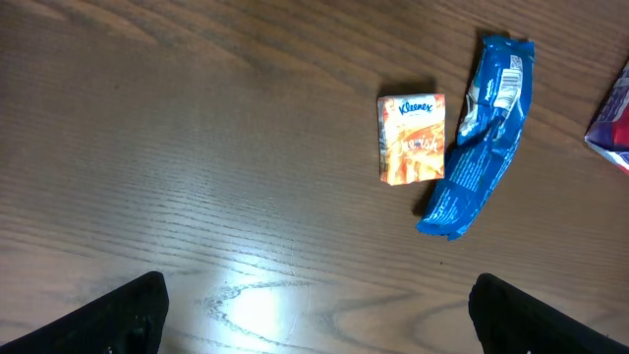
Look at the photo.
Input: Were this image turned on its side counterclockwise, would the purple package at x=607, y=133 be shown above or below the orange packet at x=411, y=114?
Output: Above
Input: Which of the blue wrapper at x=501, y=88 or the purple package at x=607, y=133 would a right-to-left scan of the image pass over first?
Output: The purple package
Input: If a hand at the photo's centre reaches for the blue wrapper at x=501, y=88, does it go left or right?
Output: Right
Input: Suppose a toy car drives from the orange packet at x=411, y=114 straight to the photo's right side. Does it have to cross the middle of the photo?
Output: No
